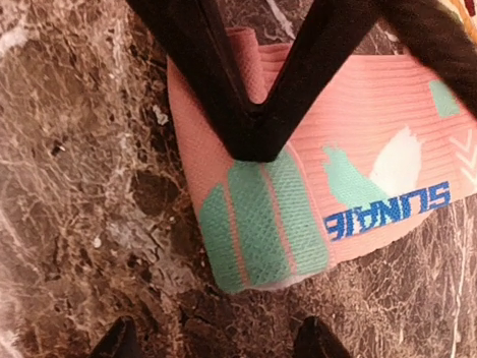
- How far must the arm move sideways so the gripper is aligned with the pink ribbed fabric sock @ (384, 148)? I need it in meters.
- right 0.08 m
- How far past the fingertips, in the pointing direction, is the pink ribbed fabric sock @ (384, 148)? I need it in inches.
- 3 in
